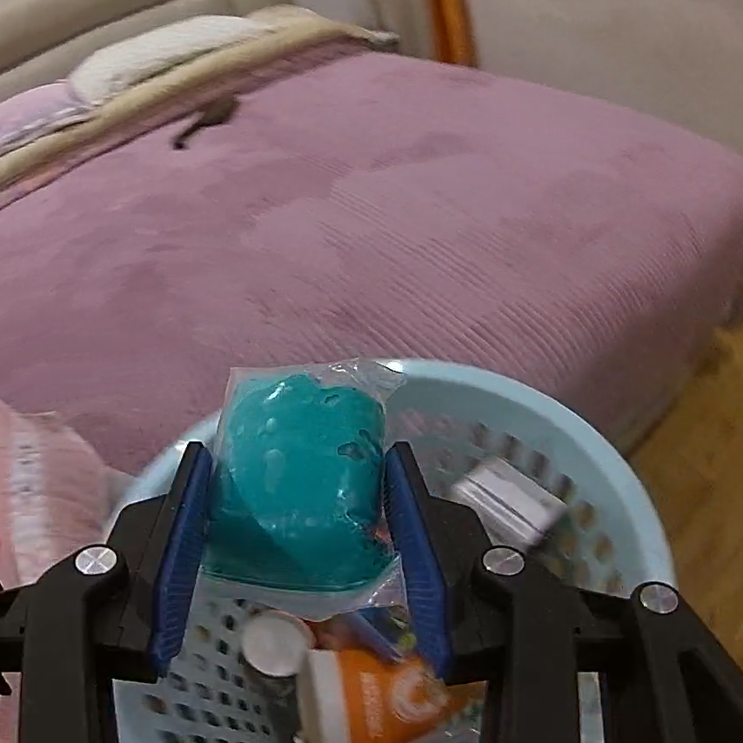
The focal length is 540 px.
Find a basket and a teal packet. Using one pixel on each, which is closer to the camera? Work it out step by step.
Basket: at (643, 524), depth: about 19.1 cm
Teal packet: at (299, 493), depth: about 10.8 cm
Comparison: 10.8 < 19.1
Closer: teal packet
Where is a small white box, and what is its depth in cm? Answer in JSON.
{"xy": [512, 502], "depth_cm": 25.3}
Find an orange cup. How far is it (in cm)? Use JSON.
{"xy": [382, 711], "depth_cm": 27.2}
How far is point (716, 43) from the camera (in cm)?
100.9
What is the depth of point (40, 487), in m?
0.27
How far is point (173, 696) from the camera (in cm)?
22.7
